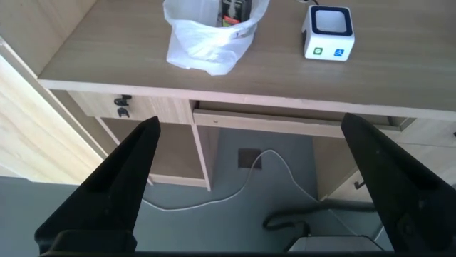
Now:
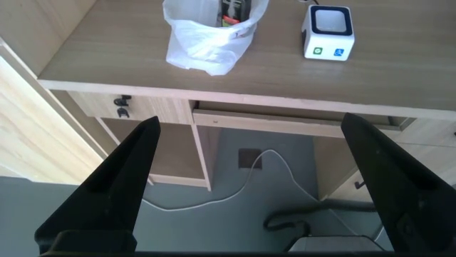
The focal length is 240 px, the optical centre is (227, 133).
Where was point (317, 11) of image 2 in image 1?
[317, 12]
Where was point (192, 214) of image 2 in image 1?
[192, 214]
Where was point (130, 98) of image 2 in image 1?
[131, 97]
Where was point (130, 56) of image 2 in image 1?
[131, 56]
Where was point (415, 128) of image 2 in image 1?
[414, 128]
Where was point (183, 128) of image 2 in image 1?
[183, 128]
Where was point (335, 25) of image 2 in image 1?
[335, 25]
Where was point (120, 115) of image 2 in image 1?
[120, 115]
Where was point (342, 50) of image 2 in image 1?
[342, 50]
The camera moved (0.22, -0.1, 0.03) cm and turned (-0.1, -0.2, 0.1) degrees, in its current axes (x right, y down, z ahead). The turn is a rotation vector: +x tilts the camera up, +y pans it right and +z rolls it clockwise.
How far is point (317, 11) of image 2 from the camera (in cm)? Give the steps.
In image 1: (317, 12)
Lens distortion: small
Without the rotation = (317, 12) rotated by (0.1, 0.2, -0.1) degrees = (318, 11)
Parallax in x = 318 − 317 = 1 px, too small to triangulate
Depth by eye ≈ 50.9 cm
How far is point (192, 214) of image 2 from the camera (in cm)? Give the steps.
In image 1: (192, 214)
Lens distortion: small
Without the rotation = (192, 214) rotated by (0.1, 0.2, -0.1) degrees = (193, 214)
Parallax in x = 193 − 192 = 1 px, too small to triangulate
Depth by eye ≈ 100.9 cm
